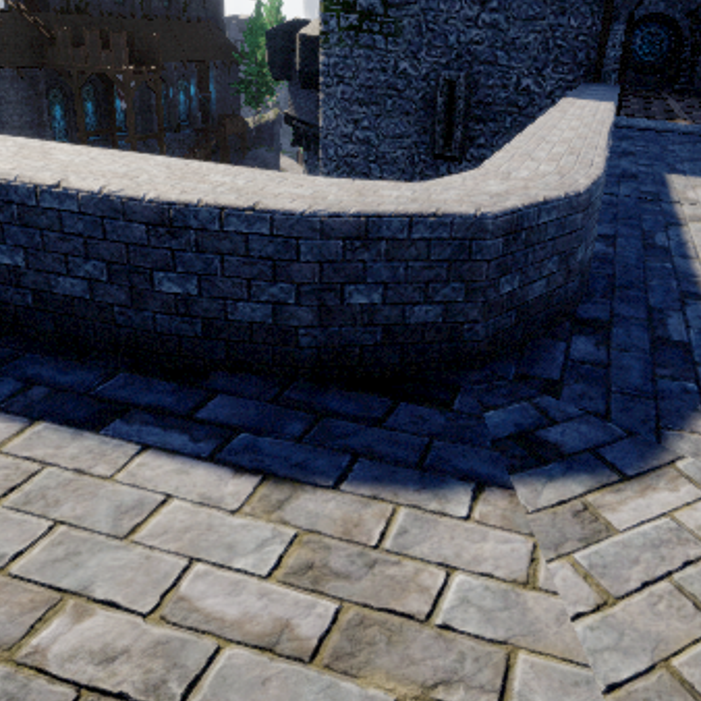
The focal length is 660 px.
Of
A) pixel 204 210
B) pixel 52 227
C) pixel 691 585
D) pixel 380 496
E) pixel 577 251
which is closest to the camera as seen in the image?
pixel 691 585

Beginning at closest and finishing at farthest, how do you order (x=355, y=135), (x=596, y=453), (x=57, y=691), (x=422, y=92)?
(x=57, y=691)
(x=596, y=453)
(x=422, y=92)
(x=355, y=135)

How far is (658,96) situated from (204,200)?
1161 inches

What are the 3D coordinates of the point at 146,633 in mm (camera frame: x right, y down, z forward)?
(-658, 931, 2472)

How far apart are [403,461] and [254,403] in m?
0.95

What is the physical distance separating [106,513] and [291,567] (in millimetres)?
832

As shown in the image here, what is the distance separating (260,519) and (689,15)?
35113 millimetres

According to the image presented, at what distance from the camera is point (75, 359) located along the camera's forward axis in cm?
420

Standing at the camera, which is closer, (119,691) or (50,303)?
(119,691)

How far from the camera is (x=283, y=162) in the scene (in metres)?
78.6

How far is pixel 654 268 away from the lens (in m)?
5.94

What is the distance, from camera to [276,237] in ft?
12.0

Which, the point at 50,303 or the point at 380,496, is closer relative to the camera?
the point at 380,496

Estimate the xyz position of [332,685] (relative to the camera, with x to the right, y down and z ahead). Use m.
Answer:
(-0.03, 1.05, 2.26)

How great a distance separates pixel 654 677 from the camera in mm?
2232

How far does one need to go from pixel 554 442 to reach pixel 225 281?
201cm

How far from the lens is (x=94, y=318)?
4.22m

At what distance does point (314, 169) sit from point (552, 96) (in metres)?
11.5

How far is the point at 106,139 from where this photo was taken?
52.2m

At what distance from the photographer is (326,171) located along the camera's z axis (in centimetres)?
2019

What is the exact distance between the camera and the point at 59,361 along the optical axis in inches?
164

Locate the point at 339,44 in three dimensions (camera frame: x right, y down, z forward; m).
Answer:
(-0.27, -8.76, 18.36)

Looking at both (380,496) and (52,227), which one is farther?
(52,227)
